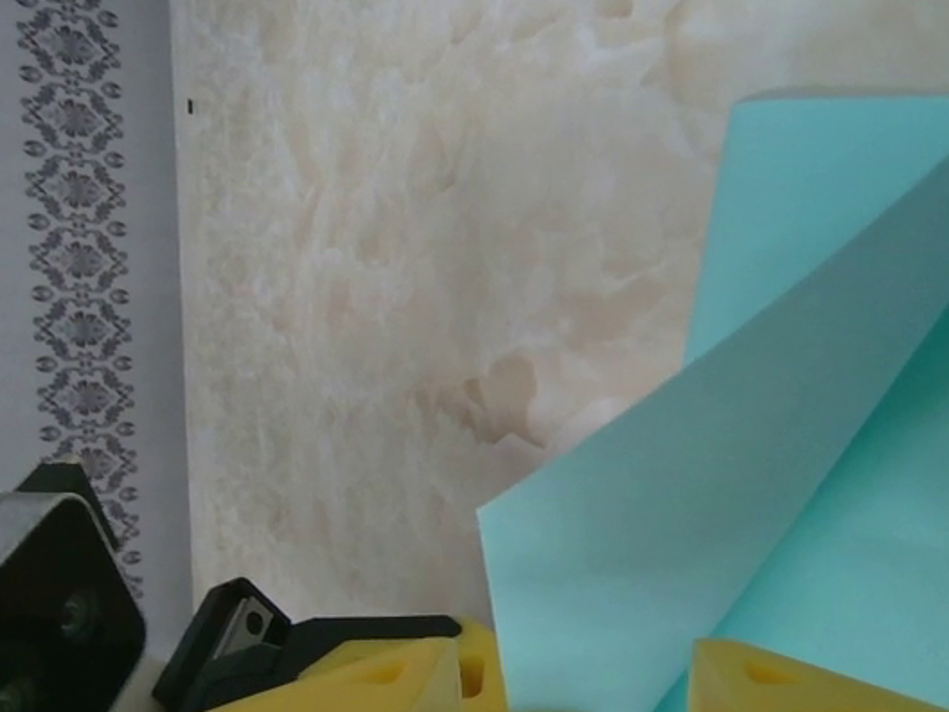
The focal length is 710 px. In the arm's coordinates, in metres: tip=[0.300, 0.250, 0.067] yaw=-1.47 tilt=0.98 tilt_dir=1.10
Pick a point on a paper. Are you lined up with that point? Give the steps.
Paper: at (626, 549)
Spot straight below the gripper: (826, 596)
Error right in the picture ≈ -0.016 m
Error up in the picture ≈ 0.011 m
Picture right, in the arm's axes = (cos(yaw), sin(yaw)) = (cos(-1.47), sin(-1.47)) = (0.101, -0.995)
Picture up, in the arm's axes = (-sin(yaw), cos(yaw)) = (0.995, 0.101)
Move = error right × picture right + error up × picture up = -0.016 × (0.101, -0.995) + 0.011 × (0.995, 0.101) = (0.009, 0.017) m
New position = tip + move = (0.300, 0.250) + (0.009, 0.017) = (0.309, 0.267) m
Distance to move = √(0.009² + 0.017²) = 0.019 m
Lined up (within 0.02 m)? 0.019 < 0.02, so yes
